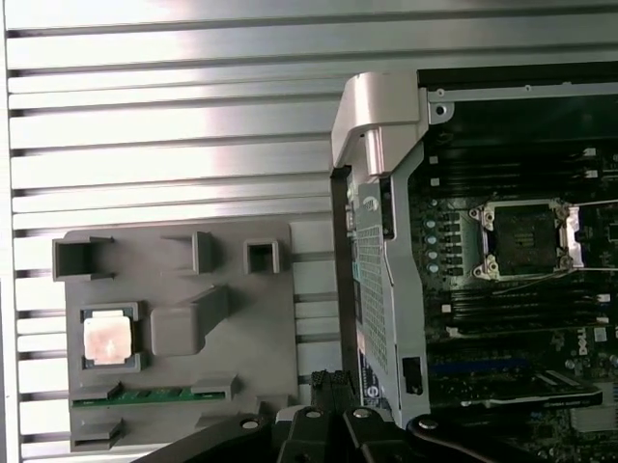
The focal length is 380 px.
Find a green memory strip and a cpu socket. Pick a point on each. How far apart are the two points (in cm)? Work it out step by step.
Green memory strip: at (172, 394), depth ≈ 34.8 cm
Cpu socket: at (528, 241), depth ≈ 36.0 cm
Difference across the image ≈ 36.1 cm
Depth difference = 36.0 − 34.8 = 1.2 cm
Straight-line distance = √(difference across the image² + depth difference²) = √(36.1² + 1.2²) = 36.1 cm
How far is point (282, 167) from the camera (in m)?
0.38
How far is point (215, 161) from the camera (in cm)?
37.8
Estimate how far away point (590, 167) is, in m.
0.35
